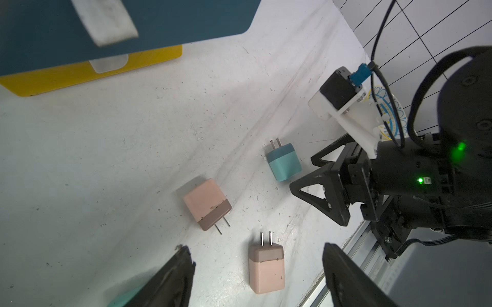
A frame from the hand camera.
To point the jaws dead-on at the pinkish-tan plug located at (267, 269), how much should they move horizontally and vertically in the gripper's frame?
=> 0.017 m right and 0.122 m down
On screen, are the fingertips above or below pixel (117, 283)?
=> above
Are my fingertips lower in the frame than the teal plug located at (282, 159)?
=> yes
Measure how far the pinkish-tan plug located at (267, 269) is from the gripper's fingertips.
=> 0.139 m
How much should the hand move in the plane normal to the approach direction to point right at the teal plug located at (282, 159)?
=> 0.045 m right and 0.034 m down
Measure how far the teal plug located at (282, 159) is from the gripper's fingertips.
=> 0.172 m
